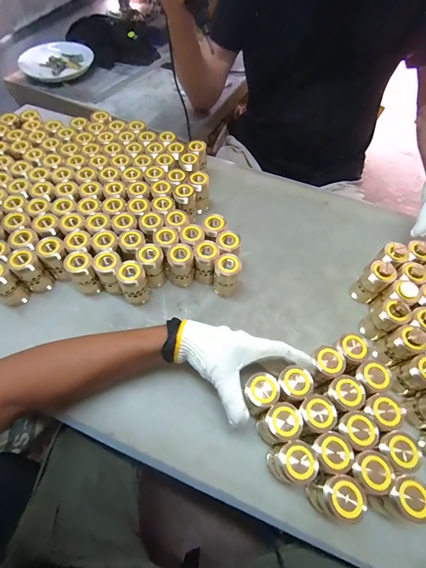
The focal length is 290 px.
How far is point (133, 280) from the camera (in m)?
0.43
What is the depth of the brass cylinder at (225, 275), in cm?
47.1
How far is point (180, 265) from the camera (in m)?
0.46
